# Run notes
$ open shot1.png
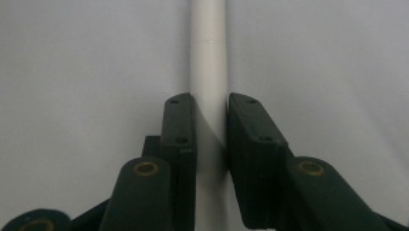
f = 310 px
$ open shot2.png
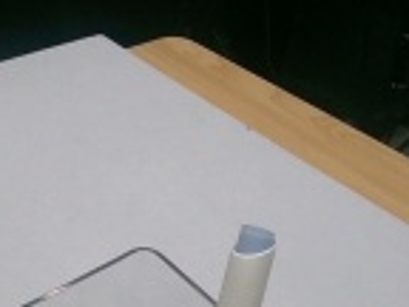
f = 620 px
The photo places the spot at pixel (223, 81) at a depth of 59.7 centimetres.
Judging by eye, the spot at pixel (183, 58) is 62.6 centimetres from the camera.
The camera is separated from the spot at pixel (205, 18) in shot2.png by 130.4 centimetres.
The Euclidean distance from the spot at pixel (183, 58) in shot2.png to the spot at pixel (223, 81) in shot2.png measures 5.5 centimetres.
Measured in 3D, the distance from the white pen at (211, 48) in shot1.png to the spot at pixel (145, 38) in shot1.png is 3.8 centimetres.
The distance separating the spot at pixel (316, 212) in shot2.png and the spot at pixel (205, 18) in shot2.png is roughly 94.3 centimetres.
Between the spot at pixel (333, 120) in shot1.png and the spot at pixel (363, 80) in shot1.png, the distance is 2.1 centimetres.
